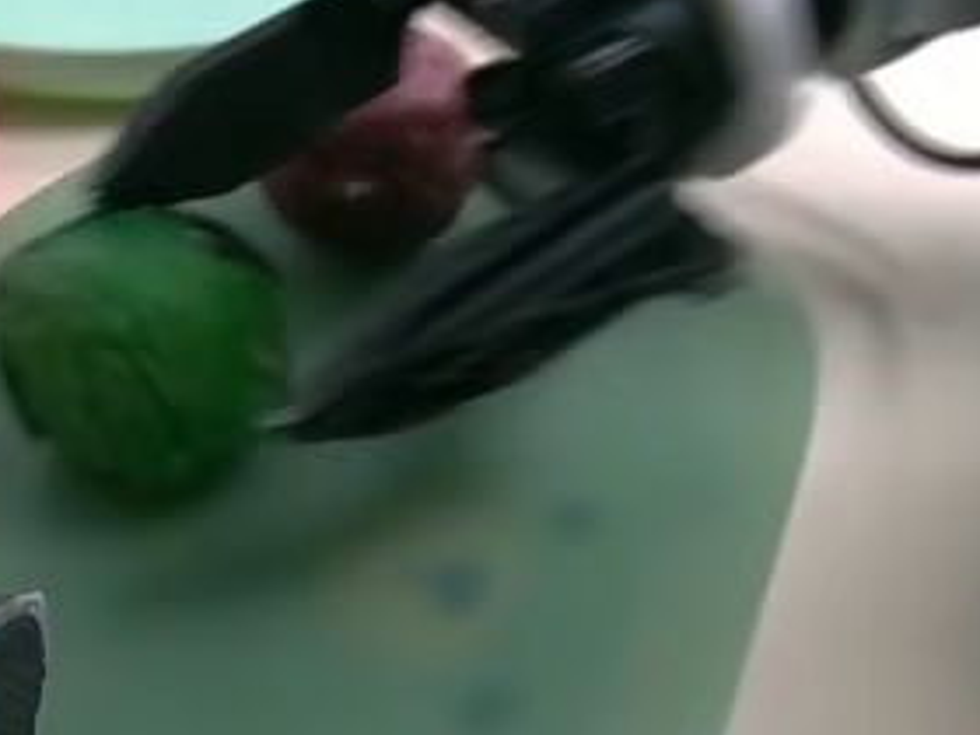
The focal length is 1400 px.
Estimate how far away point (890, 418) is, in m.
0.313
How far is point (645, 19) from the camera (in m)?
0.249
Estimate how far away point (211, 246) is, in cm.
25.9
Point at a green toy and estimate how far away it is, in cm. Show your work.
Location: (131, 323)
Endpoints: (111, 215), (181, 496)
Apparent size = √((181 - 111)² + (496 - 215)²) = 290 px
Actual size ≈ 5.5 cm
Distance = focal length · actual size / apparent size = 1400 · 5.5 / 290 = 26.6 cm
